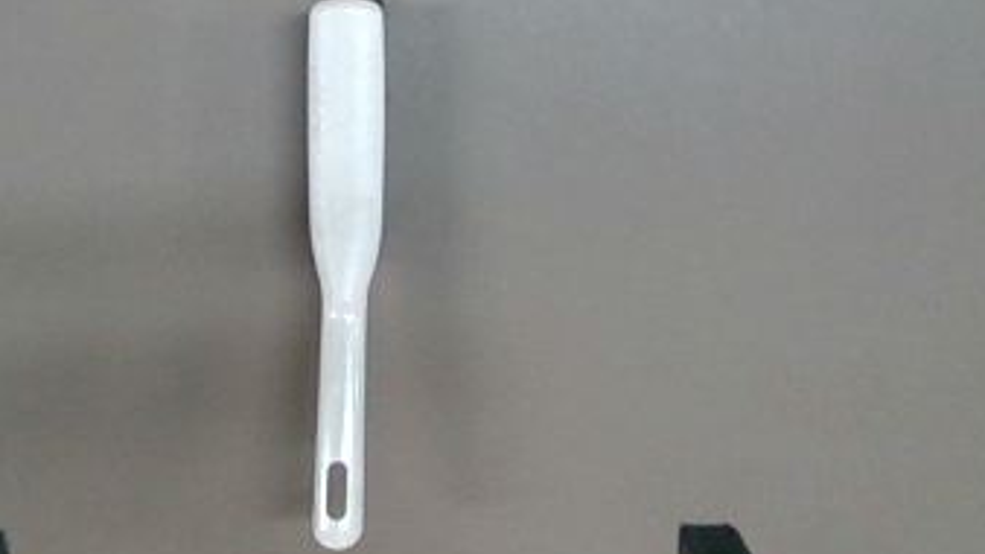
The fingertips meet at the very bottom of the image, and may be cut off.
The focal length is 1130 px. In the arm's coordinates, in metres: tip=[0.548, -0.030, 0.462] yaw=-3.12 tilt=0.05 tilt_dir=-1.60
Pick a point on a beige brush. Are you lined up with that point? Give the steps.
Beige brush: at (345, 220)
Spot straight below the gripper: (392, 186)
Error right in the image ≈ -0.024 m
Error up in the image ≈ -0.012 m
Image right, in the arm's axes = (cos(yaw), sin(yaw)) = (cos(-3.12), sin(-3.12)) = (-1.000, -0.022)
Image up, in the arm's axes = (-sin(yaw), cos(yaw)) = (0.022, -1.000)
Move = error right * image right + error up * image up = -0.024 * (-1.000, -0.022) + (-0.012) * (0.022, -1.000) = (0.024, 0.013) m
New position = tip + move = (0.548, -0.030) + (0.024, 0.013) = (0.572, -0.017) m
Length of the move = sqrt(0.024^2 + 0.013^2) = 0.027 m
Lined up (within 0.02 m)? 0.027 >= 0.02, so no
